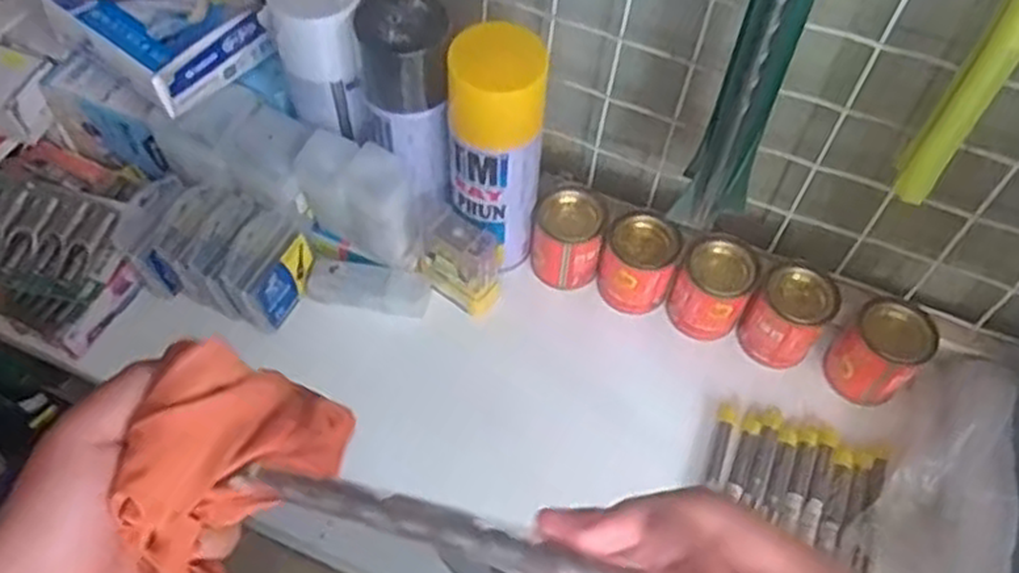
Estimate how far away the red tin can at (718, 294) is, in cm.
61.2
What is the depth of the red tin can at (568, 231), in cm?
63.0
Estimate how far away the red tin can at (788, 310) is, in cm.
60.2
